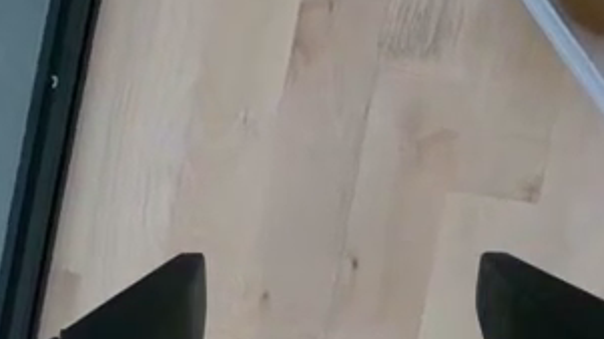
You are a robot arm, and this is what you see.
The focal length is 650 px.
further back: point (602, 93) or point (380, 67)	point (380, 67)
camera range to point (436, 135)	34.0 cm
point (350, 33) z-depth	34.6 cm
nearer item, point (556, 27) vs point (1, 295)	point (556, 27)
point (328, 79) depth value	34.7 cm
